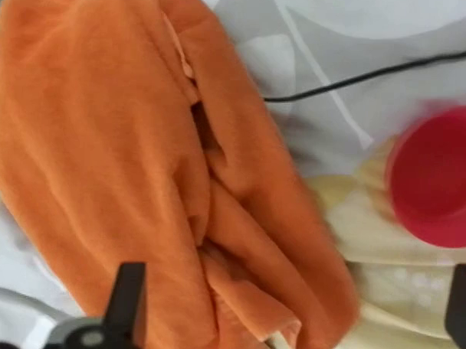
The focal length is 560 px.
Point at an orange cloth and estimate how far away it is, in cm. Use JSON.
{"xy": [119, 122], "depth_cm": 48.7}
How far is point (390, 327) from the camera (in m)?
0.571
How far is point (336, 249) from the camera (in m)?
0.542
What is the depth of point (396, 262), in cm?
54.3
